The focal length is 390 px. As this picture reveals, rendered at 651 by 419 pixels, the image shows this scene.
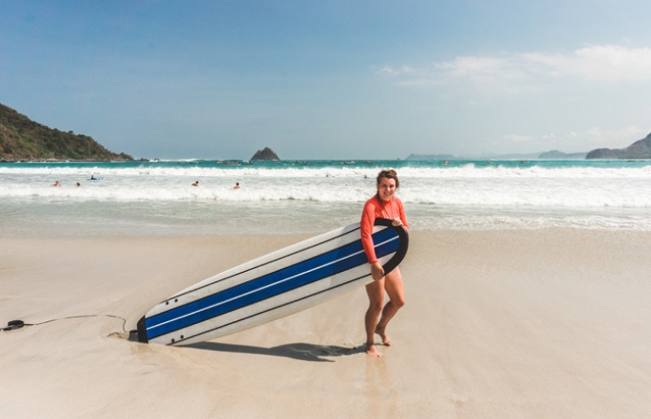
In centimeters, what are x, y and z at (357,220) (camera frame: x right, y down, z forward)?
(80, 27, 968)

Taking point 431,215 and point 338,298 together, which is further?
point 431,215

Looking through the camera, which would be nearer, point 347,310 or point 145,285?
point 347,310

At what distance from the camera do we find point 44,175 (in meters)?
31.2

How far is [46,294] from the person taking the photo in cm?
435

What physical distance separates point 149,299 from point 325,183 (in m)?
17.6

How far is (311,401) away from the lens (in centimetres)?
239

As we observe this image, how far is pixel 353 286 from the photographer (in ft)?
9.68

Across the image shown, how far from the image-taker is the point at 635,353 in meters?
2.99

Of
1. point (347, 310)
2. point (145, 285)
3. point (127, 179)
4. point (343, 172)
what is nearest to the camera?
point (347, 310)

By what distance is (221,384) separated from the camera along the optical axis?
2.54 m

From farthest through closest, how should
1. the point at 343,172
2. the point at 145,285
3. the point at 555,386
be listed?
the point at 343,172 → the point at 145,285 → the point at 555,386

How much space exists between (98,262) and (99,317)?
2387 mm

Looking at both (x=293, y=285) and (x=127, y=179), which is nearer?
(x=293, y=285)

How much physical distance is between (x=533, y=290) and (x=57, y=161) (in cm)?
9419

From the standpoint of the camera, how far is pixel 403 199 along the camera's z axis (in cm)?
1427

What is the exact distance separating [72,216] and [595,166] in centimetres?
6045

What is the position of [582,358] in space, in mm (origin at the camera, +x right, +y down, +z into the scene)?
(1929, 1124, 2926)

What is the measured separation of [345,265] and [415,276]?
7.90 ft

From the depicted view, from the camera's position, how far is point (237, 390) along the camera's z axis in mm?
2459

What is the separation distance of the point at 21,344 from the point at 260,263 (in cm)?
195

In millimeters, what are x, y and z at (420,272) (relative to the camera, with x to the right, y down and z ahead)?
(1276, 849, 5254)

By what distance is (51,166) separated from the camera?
180ft
